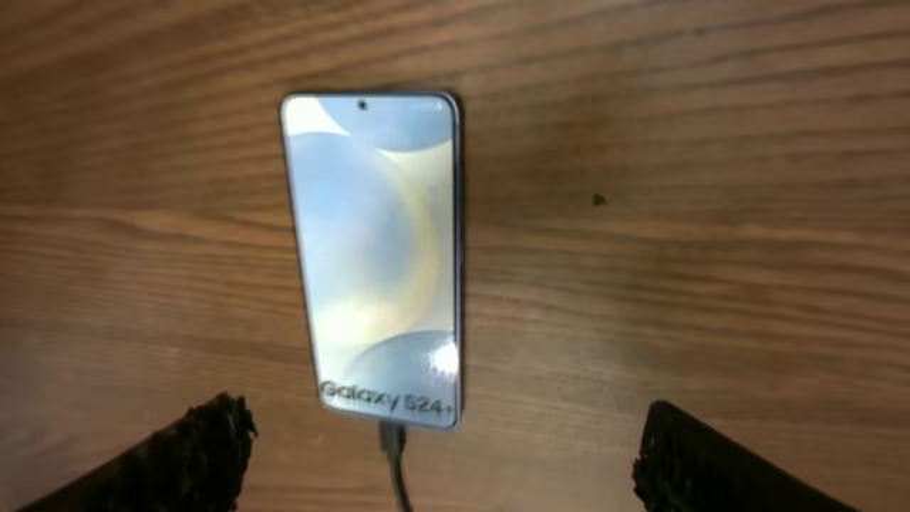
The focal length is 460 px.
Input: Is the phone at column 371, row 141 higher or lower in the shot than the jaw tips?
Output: Higher.
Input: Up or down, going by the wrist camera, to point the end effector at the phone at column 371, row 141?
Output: Up.
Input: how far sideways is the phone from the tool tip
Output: 0.032 metres left.
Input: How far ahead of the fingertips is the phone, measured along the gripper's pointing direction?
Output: 0.111 metres.
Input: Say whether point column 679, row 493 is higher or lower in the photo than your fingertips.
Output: Lower.
